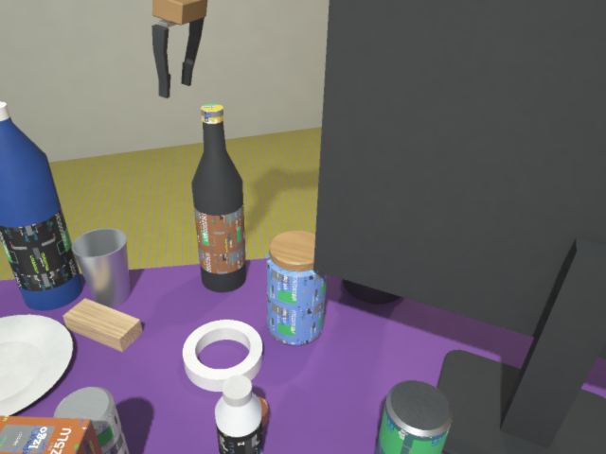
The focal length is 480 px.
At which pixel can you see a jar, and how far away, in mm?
(294,288), 637 mm

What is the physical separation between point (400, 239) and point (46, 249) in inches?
19.80

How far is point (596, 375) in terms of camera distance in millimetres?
674

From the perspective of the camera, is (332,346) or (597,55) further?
(332,346)

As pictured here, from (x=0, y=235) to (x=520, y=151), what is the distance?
67.4cm

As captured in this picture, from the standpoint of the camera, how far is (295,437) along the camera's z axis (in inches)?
22.81

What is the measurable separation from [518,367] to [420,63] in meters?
0.469

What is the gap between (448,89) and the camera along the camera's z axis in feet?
1.441

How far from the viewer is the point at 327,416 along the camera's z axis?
60.5 cm

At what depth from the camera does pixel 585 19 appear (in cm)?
37.1

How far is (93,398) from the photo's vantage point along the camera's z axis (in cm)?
45.9

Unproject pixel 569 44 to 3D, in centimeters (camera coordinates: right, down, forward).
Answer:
(21.3, -14.6, 38.4)

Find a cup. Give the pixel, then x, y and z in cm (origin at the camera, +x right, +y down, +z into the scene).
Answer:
[104,269], at (-29.0, 6.2, 70.4)

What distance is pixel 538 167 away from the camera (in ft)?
1.445

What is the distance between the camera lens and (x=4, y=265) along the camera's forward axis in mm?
2204

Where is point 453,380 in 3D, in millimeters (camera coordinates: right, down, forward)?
(202, 207, 646)

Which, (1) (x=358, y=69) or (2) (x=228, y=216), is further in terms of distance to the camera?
(2) (x=228, y=216)

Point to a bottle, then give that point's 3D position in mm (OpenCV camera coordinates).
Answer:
(239, 418), at (-65, 196, 492)

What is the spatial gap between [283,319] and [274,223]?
1.912 metres

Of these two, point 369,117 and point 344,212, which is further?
point 344,212
